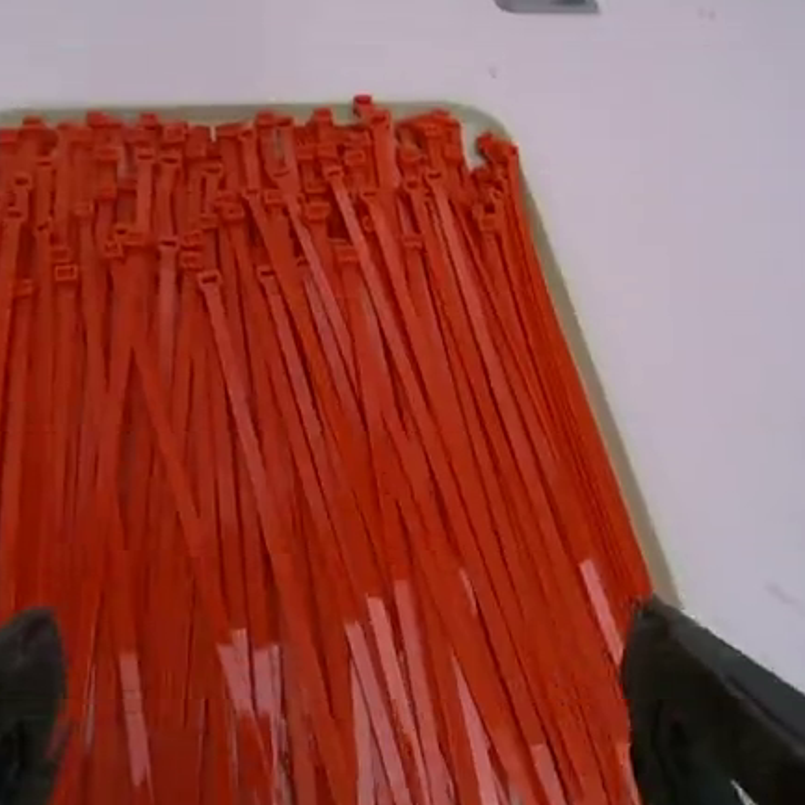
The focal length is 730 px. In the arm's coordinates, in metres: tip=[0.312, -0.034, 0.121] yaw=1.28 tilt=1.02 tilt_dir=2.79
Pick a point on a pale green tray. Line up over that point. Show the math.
Pale green tray: at (582, 363)
Going straight down, the gripper lands at: (295, 751)
Error right in the picture: about 0.116 m
Error up in the picture: about 0.147 m
Picture right, in the arm's axes = (cos(yaw), sin(yaw)) = (cos(1.28), sin(1.28)) = (0.287, 0.958)
Picture up, in the arm's axes = (-sin(yaw), cos(yaw)) = (-0.958, 0.287)
Move = error right * picture right + error up * picture up = 0.116 * (0.287, 0.958) + 0.147 * (-0.958, 0.287) = (-0.108, 0.153) m
Target = tip + move = (0.312, -0.034) + (-0.108, 0.153) = (0.204, 0.119) m
Length of the move = sqrt((-0.108)^2 + 0.153^2) = 0.187 m
Already lined up (within 0.02 m)? 0.187 >= 0.02, so no
